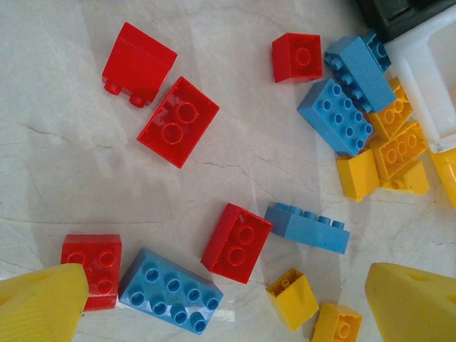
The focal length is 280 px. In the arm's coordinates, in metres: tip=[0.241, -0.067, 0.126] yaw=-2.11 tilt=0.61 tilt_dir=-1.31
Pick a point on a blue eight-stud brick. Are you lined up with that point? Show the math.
Blue eight-stud brick: at (171, 291)
Spot straight below the gripper: (154, 220)
Gap right in the picture ~ 0.005 m
Gap up in the picture ~ -0.041 m
Picture right, in the arm's axes = (cos(yaw), sin(yaw)) = (cos(-2.11), sin(-2.11)) = (-0.513, -0.858)
Picture up, in the arm's axes = (-sin(yaw), cos(yaw)) = (0.858, -0.513)
Move = gap right * picture right + gap up * picture up = 0.005 * (-0.513, -0.858) + (-0.041) * (0.858, -0.513) = (-0.038, 0.017) m
Target = tip + move = (0.241, -0.067) + (-0.038, 0.017) = (0.203, -0.050) m
Length of the move = sqrt((-0.038)**2 + 0.017**2) = 0.042 m
Lined up (within 0.02 m)? 0.042 >= 0.02, so no
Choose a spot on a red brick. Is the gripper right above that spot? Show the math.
Red brick: at (235, 242)
Spot straight below the gripper: (154, 220)
Gap right in the picture ~ 0.052 m
Gap up in the picture ~ -0.018 m
Picture right, in the arm's axes = (cos(yaw), sin(yaw)) = (cos(-2.11), sin(-2.11)) = (-0.513, -0.858)
Picture up, in the arm's axes = (-sin(yaw), cos(yaw)) = (0.858, -0.513)
Move = gap right * picture right + gap up * picture up = 0.052 * (-0.513, -0.858) + (-0.018) * (0.858, -0.513) = (-0.042, -0.035) m
Target = tip + move = (0.241, -0.067) + (-0.042, -0.035) = (0.199, -0.102) m
Length of the move = sqrt((-0.042)**2 + (-0.035)**2) = 0.055 m
Lined up (within 0.02 m)? 0.055 >= 0.02, so no
